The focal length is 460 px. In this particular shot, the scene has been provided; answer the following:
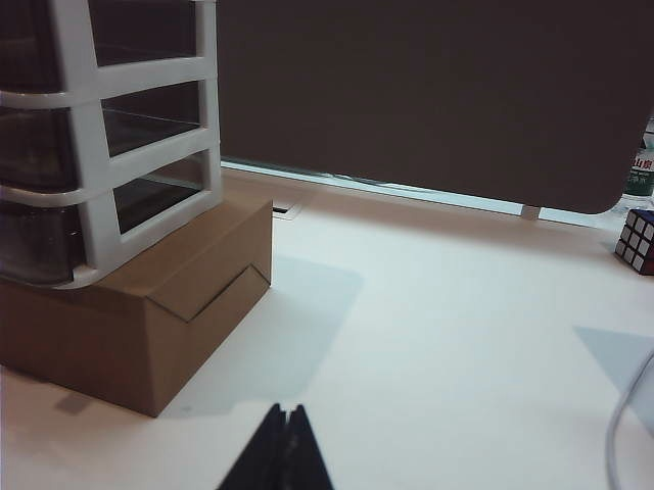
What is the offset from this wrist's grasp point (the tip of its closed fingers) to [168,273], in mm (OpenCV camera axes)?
(-90, -19, 185)

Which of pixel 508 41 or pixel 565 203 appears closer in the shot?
pixel 508 41

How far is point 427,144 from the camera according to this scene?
2.066ft

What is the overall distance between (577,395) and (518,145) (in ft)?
1.159

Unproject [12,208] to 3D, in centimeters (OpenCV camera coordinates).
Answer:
(-17.3, -1.9, 25.2)

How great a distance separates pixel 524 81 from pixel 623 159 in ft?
0.514

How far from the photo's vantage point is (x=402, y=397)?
0.331 metres

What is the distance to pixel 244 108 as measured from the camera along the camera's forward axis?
681 mm

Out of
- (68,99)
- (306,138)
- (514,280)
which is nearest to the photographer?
(68,99)

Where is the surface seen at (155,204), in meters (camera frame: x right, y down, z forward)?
(-0.120, -0.026, 0.315)

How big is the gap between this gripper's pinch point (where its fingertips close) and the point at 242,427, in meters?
0.223

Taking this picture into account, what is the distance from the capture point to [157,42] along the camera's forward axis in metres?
0.293

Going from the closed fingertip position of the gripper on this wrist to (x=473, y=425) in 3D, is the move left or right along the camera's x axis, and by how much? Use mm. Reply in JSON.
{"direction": "right", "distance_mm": 104}

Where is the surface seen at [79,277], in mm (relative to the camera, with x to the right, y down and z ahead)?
(-140, 19, 257)

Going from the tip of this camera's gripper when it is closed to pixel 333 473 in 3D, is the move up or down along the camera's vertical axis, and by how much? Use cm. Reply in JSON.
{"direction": "down", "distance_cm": 9.7}

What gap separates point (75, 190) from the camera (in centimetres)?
24.1

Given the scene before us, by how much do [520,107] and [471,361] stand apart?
14.04 inches

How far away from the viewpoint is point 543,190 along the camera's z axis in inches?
24.32

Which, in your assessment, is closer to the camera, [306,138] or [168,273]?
[168,273]

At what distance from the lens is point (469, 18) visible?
0.550 m

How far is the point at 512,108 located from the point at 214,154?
400mm

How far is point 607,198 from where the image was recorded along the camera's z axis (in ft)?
1.968

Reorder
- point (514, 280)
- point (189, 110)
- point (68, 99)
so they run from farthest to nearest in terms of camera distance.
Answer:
1. point (514, 280)
2. point (189, 110)
3. point (68, 99)

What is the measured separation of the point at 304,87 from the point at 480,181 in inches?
10.80

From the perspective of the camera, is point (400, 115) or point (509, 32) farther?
point (400, 115)

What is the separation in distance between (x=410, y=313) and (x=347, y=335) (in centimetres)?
6.9

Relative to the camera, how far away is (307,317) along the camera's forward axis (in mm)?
406
